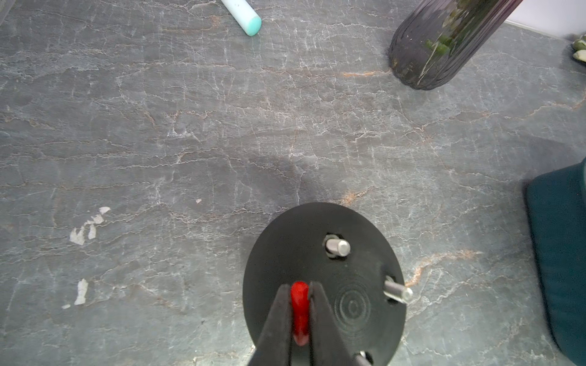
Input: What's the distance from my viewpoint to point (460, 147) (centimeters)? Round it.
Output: Approximately 30 centimeters.
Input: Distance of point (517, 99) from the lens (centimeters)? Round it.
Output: Approximately 34 centimeters.
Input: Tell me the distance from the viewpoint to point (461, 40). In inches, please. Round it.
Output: Approximately 10 inches.
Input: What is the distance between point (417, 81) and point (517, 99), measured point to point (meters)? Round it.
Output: Approximately 0.20 meters.
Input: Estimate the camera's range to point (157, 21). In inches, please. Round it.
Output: Approximately 10 inches.
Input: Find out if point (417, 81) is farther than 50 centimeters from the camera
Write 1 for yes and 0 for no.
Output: 0
